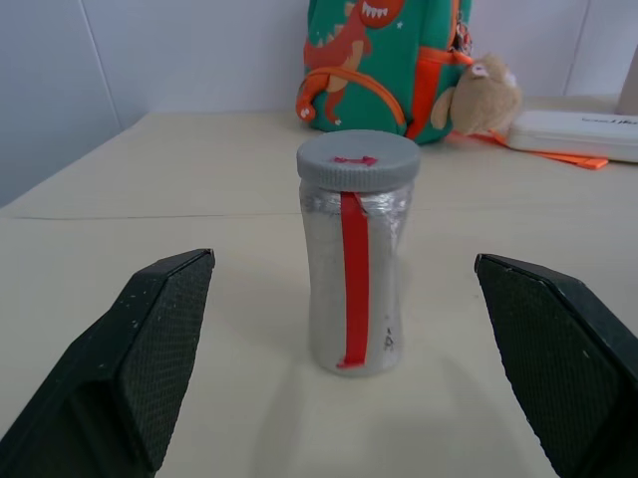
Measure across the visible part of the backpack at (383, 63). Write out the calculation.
True span ~ 19.0 cm
Edges: (304, 54), (461, 73)
Apparent span = sqrt((461 - 304)**2 + (73 - 54)**2) = 158 px
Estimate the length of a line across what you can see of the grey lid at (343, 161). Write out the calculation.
True span ~ 4.5 cm
Edges: (297, 161), (420, 161)
Apparent span = 420 - 297 = 123 px
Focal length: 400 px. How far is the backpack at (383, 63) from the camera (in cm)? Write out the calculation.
Distance from the camera = focal length * true span / apparent span = 400 * 19.0 / 158 = 48.1 cm
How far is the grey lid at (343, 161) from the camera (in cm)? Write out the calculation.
Distance from the camera = focal length * true span / apparent span = 400 * 4.5 / 123 = 14.6 cm
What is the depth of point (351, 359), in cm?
17.1
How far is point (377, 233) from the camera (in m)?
0.15
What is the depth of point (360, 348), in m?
0.17
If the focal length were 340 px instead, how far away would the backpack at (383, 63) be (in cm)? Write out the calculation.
Distance from the camera = focal length * true span / apparent span = 340 * 19.0 / 158 = 40.9 cm
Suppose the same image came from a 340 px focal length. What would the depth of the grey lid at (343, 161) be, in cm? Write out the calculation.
Distance from the camera = focal length * true span / apparent span = 340 * 4.5 / 123 = 12.4 cm
